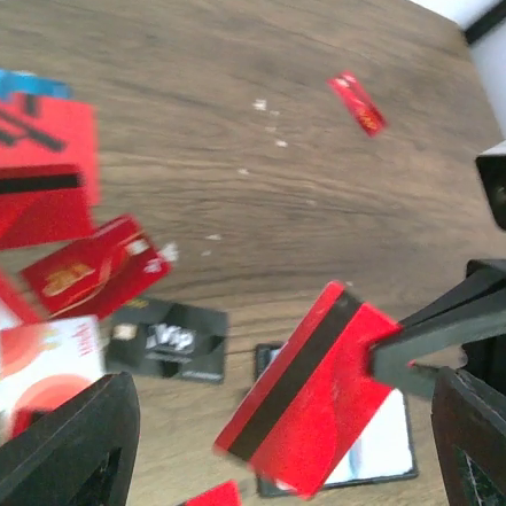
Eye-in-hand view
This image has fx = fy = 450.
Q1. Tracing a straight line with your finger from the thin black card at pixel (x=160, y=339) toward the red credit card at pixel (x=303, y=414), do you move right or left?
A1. Right.

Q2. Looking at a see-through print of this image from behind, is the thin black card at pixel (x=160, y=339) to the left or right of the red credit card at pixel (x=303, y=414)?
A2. Right.

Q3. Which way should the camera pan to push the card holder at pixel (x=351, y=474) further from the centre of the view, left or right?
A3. Left.

